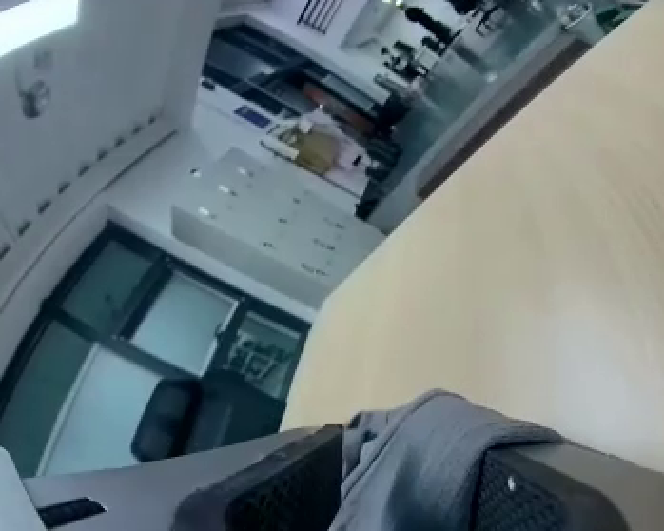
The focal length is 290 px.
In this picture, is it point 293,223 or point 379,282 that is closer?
point 379,282

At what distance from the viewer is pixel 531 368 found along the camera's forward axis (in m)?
0.163

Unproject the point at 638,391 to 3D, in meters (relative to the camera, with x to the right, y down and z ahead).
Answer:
(0.156, 0.064, 0.087)

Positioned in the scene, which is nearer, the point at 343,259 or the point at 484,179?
the point at 484,179

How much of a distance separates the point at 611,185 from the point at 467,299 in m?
0.173

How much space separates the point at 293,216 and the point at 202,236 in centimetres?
74.3

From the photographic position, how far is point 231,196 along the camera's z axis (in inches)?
89.69

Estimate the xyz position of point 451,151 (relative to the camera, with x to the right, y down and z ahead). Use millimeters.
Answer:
(939, -953, 2132)

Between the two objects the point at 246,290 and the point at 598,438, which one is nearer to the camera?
the point at 598,438

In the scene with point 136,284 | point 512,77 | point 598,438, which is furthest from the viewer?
point 136,284

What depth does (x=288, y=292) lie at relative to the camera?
2.478m

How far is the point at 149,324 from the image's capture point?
7.497ft

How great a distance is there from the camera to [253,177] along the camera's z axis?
2474mm

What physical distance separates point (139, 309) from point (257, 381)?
3.862 feet

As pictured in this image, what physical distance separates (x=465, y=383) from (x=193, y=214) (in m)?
2.220

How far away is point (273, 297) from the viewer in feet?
8.591

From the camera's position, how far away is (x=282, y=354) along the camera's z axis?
2683mm

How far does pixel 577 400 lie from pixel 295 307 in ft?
8.477

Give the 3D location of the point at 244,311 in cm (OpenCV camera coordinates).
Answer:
(-82.4, 41.5, 268.4)

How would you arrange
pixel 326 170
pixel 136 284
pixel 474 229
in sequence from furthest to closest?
1. pixel 326 170
2. pixel 136 284
3. pixel 474 229

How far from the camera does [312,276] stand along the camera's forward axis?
7.291 ft

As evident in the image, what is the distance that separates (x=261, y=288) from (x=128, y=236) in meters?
1.376

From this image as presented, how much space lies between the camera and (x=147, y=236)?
8.039 ft
